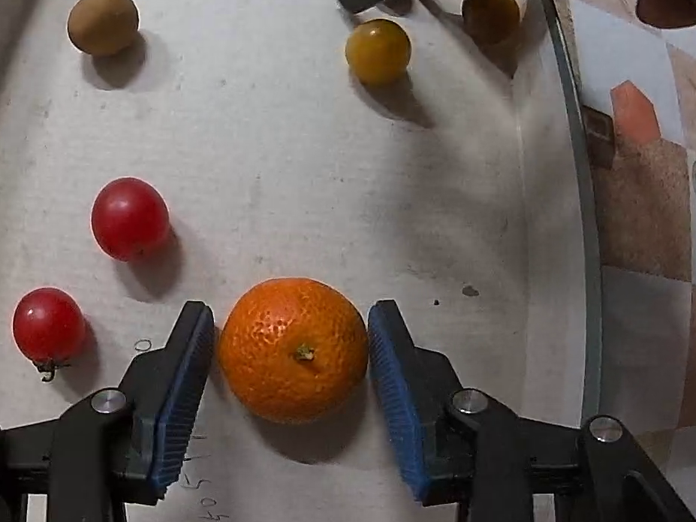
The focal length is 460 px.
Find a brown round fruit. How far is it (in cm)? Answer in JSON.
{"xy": [104, 21], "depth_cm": 13.9}
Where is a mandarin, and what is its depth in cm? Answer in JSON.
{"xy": [292, 350], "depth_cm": 9.7}
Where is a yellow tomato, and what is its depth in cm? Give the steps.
Position in the image: (375, 48)
Edges: (364, 22), (393, 80)
Size in the image = √((393 − 364)² + (80 − 22)²) = 65 px
Real size ≈ 2.1 cm
Distance from the camera = focal length × real size ÷ size in the image = 460 × 2.1 ÷ 65 = 14.9 cm
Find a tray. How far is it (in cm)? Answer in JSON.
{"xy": [446, 187], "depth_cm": 14.5}
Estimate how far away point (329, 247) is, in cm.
13.7
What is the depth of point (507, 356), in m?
0.129
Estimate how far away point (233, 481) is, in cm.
11.4
